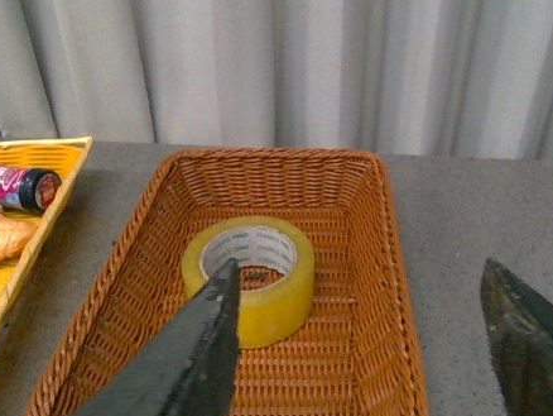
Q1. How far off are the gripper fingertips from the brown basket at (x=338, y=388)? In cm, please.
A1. 31.5 centimetres.

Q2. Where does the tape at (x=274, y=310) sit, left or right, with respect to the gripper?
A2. Left.

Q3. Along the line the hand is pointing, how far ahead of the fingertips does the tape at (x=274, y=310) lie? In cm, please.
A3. 19.8 centimetres.

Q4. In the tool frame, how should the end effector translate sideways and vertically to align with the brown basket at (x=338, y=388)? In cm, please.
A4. Right by 1.3 centimetres and down by 26.9 centimetres.

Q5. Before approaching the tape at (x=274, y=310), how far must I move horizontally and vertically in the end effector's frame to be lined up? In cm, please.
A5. Left by 3.6 centimetres and down by 22.3 centimetres.

